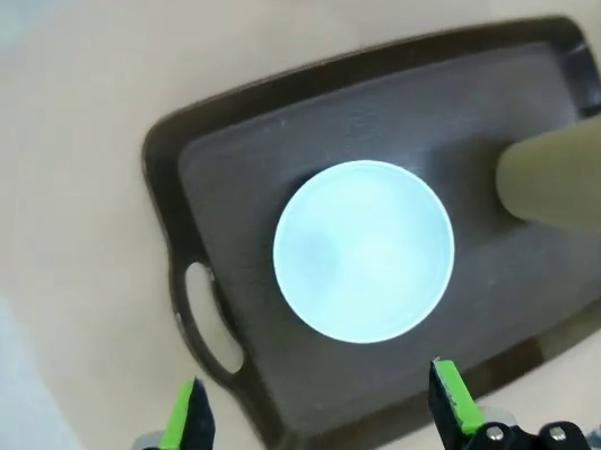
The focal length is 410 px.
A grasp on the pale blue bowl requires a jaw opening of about 0.115 metres.
